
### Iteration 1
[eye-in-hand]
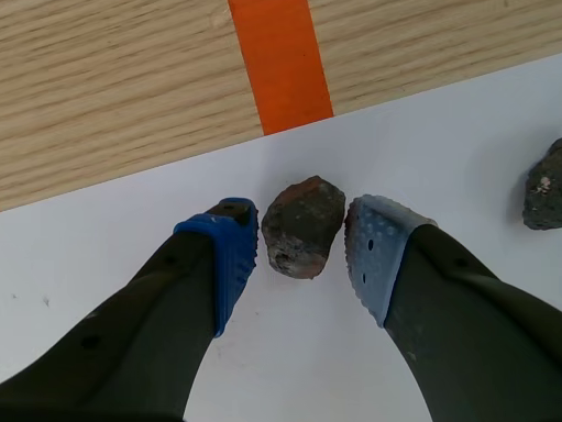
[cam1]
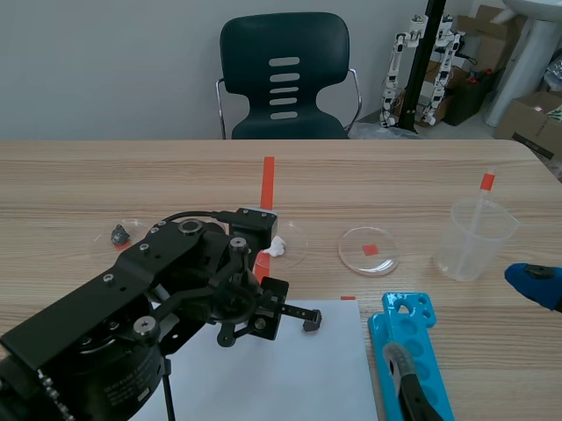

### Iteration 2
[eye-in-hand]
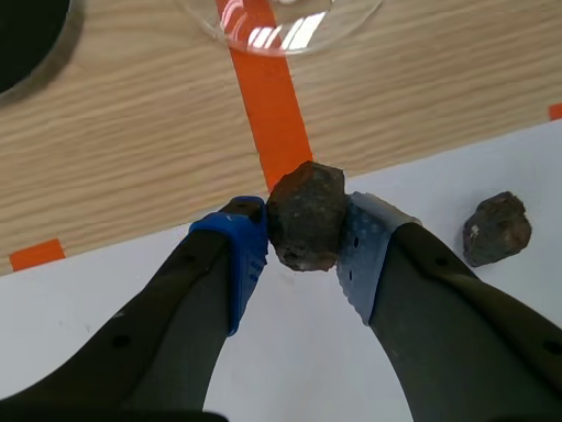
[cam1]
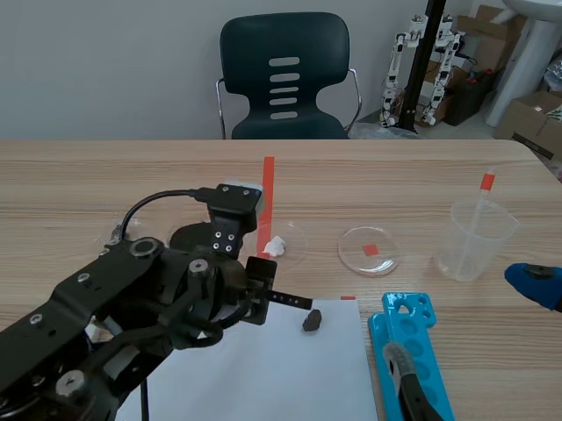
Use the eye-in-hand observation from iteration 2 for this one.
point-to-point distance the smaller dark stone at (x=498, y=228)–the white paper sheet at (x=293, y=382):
9.4 cm
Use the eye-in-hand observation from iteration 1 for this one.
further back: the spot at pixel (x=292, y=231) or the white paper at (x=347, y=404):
the white paper at (x=347, y=404)
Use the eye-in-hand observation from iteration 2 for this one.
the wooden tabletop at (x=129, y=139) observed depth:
16.2 cm
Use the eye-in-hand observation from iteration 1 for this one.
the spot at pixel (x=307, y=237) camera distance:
11.5 cm
